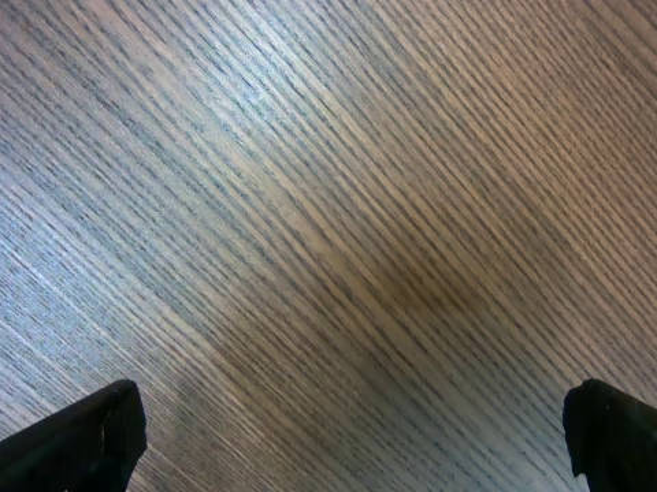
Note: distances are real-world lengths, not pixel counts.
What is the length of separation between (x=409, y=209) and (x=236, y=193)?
4.7 centimetres

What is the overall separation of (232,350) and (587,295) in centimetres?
10.0

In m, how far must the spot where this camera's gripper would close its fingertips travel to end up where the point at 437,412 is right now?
0.040

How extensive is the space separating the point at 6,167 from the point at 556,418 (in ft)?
0.542

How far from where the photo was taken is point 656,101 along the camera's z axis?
0.113 m

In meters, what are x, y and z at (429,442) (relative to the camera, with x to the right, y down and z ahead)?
(0.029, 0.056, 0.124)

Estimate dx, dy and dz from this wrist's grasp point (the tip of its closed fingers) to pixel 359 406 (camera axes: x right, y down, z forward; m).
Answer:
(0.002, 0.011, 0.029)

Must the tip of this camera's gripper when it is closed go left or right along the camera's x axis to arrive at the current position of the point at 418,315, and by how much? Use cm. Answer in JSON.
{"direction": "right", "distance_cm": 1.8}

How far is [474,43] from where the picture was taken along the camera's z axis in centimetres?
11.4

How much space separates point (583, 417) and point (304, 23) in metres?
0.114

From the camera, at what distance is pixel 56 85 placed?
12.0 cm

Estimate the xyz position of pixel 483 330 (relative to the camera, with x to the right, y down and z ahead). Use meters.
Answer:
(0.043, 0.023, 0.121)

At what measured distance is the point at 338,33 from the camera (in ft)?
0.378

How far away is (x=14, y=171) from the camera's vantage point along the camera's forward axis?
0.122 meters

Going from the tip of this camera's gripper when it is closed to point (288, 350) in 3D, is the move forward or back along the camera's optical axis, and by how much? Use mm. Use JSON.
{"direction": "forward", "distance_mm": 29}

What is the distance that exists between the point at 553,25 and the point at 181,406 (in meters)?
0.145

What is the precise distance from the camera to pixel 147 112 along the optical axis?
11.9cm

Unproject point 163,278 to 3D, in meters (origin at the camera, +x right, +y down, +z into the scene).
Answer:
(-0.044, 0.009, 0.123)

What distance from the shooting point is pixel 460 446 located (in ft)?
0.407

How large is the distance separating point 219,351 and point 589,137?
0.117m

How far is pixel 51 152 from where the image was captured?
0.121 meters

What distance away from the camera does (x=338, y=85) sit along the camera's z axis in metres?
0.117
